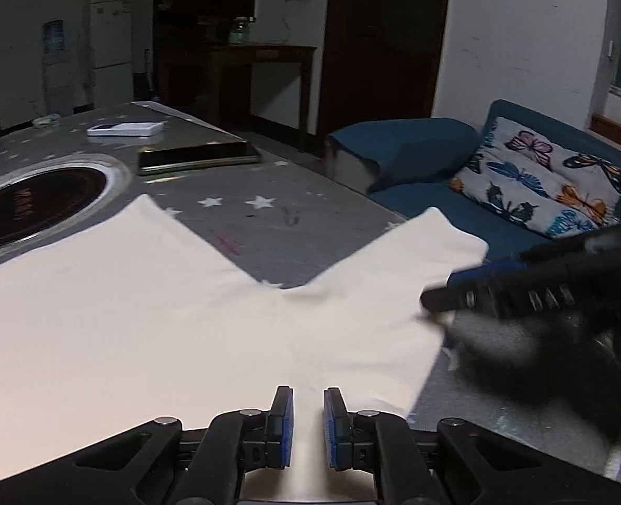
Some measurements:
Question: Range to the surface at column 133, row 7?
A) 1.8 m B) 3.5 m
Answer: B)

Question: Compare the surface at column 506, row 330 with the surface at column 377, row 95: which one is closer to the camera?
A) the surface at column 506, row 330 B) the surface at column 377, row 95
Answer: A)

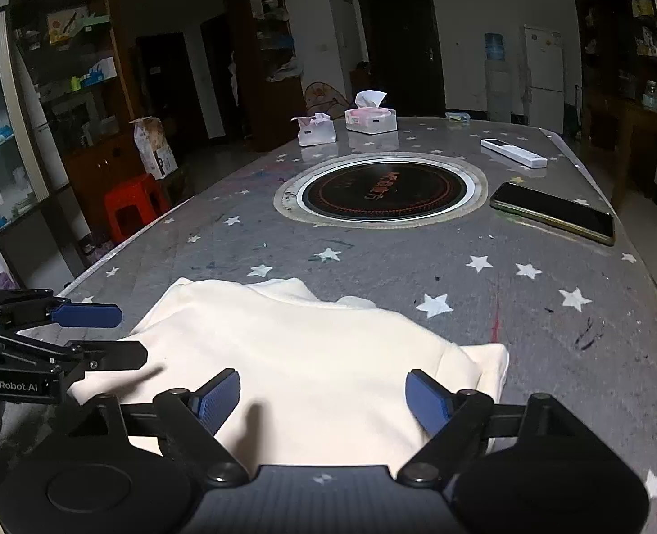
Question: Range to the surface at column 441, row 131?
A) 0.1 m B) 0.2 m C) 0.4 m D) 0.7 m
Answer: D)

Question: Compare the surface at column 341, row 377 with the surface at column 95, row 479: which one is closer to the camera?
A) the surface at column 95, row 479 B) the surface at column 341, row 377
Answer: A)

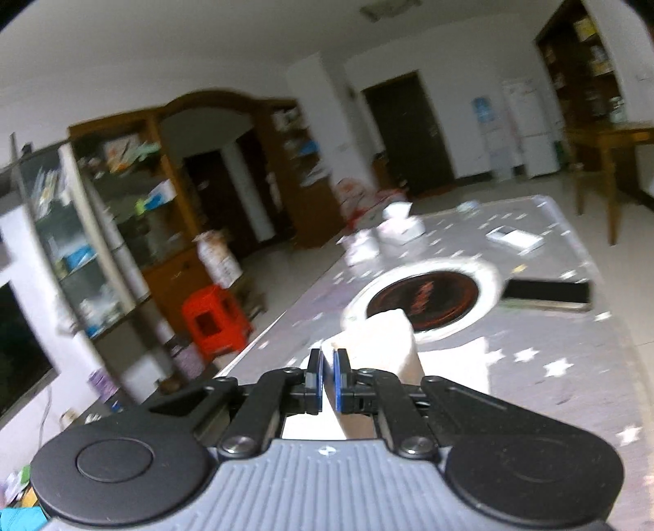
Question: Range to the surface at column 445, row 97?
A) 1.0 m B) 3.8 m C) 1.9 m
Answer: B)

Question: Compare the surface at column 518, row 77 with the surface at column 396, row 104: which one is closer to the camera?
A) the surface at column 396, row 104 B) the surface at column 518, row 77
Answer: B)

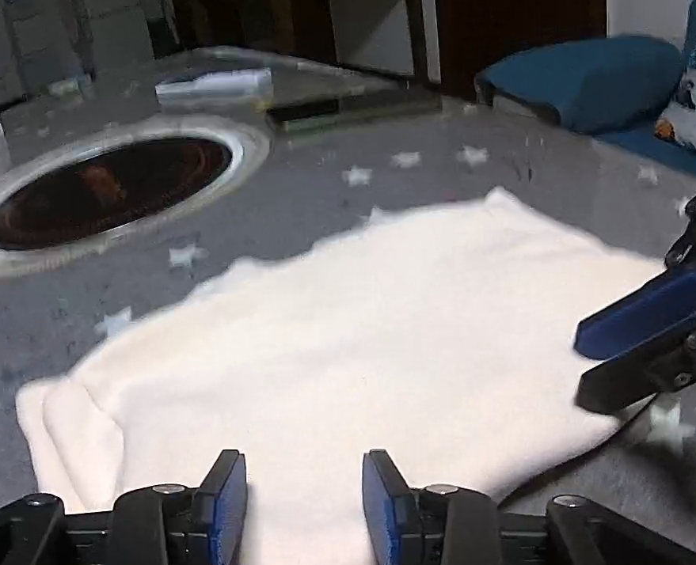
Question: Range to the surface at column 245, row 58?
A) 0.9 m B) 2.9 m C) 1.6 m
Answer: A)

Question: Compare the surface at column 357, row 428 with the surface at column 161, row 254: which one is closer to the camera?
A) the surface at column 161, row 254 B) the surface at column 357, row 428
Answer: B)

